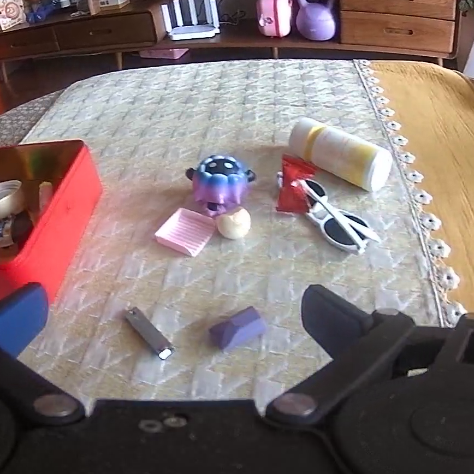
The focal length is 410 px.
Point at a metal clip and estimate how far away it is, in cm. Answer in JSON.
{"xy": [149, 331], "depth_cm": 29.2}
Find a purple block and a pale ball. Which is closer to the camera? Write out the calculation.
Purple block: at (236, 328), depth: about 27.1 cm
Pale ball: at (233, 224), depth: about 34.7 cm
Compare the depths: 27.1 < 34.7
Closer: purple block
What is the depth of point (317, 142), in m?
0.392
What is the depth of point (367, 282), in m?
0.295
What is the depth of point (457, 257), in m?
0.289
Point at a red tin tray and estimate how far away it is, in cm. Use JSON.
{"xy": [54, 257], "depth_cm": 34.5}
